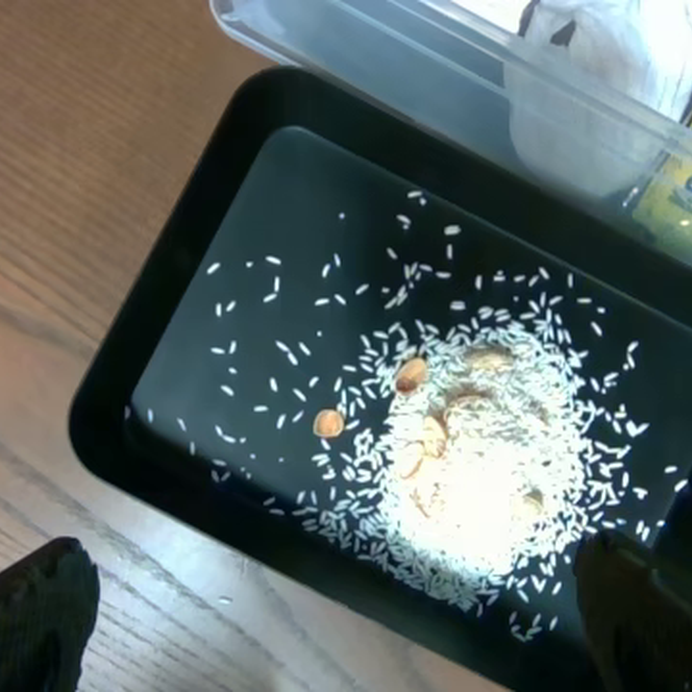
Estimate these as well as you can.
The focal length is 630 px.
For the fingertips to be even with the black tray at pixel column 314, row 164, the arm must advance 0.23 meters.
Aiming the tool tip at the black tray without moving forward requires 0.01 meters left and 0.02 meters up.
